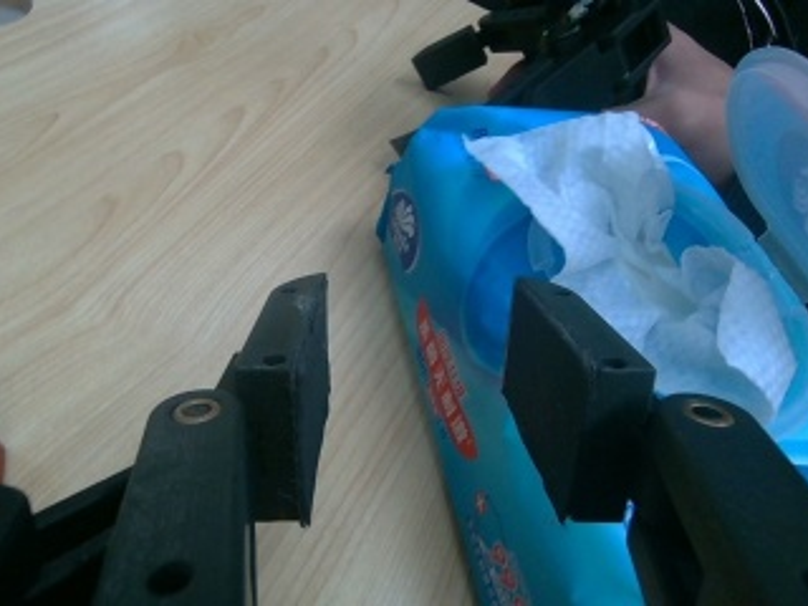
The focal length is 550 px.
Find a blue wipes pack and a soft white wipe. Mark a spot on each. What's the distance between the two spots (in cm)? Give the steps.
Blue wipes pack: at (564, 195), depth ≈ 17.7 cm
Soft white wipe: at (690, 309), depth ≈ 16.5 cm
Gap in the image plane ≈ 5.0 cm
Depth gap = 17.7 − 16.5 = 1.2 cm
Distance = √(gap in the image plane² + depth gap²) = √(5.0² + 1.2²) = 5.1 cm
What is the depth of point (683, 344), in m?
0.158
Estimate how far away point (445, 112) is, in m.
0.209
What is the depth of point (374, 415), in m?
0.208
